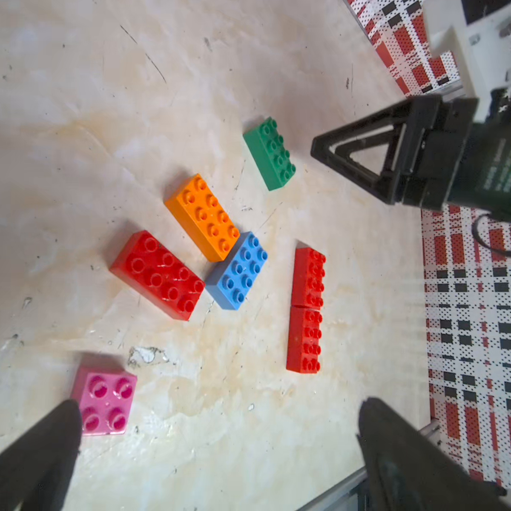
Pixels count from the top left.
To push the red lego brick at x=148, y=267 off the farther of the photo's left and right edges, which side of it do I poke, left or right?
left

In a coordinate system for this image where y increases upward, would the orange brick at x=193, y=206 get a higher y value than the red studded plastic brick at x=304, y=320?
yes

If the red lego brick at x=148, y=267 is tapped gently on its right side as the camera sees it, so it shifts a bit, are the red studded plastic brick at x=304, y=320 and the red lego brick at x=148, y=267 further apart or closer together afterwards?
further apart

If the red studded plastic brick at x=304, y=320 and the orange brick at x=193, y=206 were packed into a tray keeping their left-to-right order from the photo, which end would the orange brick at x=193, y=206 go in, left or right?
left

